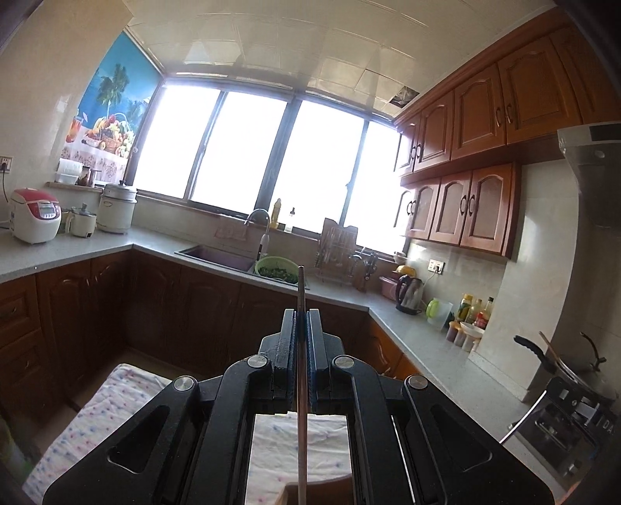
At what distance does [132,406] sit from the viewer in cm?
29.6

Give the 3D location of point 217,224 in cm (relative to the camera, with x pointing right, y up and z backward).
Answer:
(-61.9, 23.2, -173.8)

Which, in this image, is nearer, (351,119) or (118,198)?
(118,198)

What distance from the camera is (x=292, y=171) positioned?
192.7 centimetres

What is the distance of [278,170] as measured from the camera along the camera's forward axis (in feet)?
6.252

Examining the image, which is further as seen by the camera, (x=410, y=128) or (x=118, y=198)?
(x=410, y=128)

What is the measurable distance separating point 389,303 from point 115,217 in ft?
6.153

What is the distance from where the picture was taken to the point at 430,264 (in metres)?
1.638

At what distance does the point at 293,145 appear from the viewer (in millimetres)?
1902

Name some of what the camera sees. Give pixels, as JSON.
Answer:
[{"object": "thin brown chopstick", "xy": [301, 389]}]

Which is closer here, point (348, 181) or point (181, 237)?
point (181, 237)

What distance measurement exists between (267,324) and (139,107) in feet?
6.998

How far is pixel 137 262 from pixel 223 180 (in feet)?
3.397

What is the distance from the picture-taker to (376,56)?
1047mm

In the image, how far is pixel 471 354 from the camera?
768mm

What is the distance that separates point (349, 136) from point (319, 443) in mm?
2146

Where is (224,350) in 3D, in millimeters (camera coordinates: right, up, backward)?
(-436, -557, -1276)

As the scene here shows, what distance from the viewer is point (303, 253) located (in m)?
1.766
